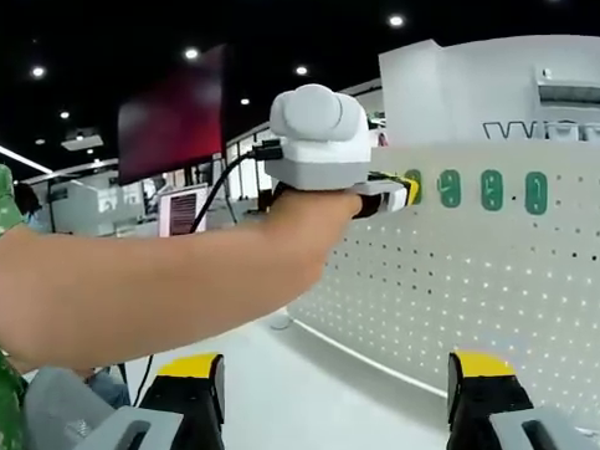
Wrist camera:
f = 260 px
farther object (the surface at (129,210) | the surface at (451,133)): The surface at (129,210).
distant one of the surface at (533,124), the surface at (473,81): The surface at (473,81).
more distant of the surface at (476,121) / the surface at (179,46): The surface at (179,46).
